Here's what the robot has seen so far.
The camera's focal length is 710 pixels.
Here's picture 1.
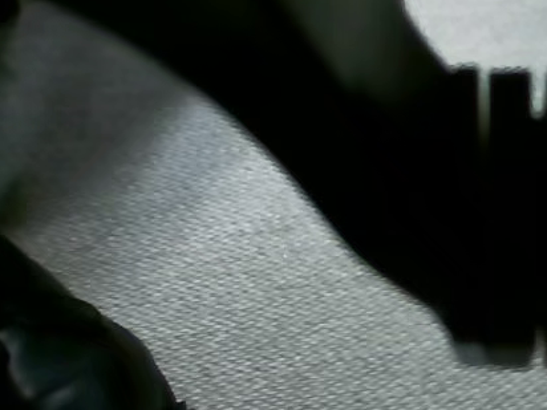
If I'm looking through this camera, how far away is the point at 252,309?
69.8 centimeters.

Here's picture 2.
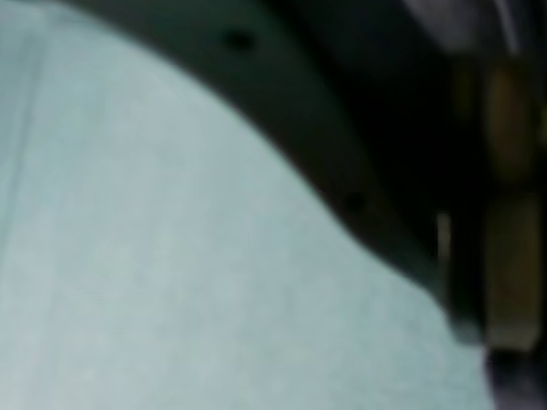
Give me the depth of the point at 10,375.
38.4 centimeters.

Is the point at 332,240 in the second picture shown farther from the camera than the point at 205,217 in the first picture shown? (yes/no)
No.

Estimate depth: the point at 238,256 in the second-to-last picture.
73.8 centimeters.

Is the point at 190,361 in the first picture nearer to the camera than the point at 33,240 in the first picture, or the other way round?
The point at 190,361 in the first picture.

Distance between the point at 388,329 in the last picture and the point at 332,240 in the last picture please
3.4 centimeters.

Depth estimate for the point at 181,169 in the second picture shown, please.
28.1 centimeters.

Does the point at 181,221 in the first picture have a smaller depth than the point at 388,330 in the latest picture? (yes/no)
No.

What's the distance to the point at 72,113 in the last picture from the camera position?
35.2 centimeters.

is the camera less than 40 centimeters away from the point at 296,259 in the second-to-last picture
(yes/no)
No.

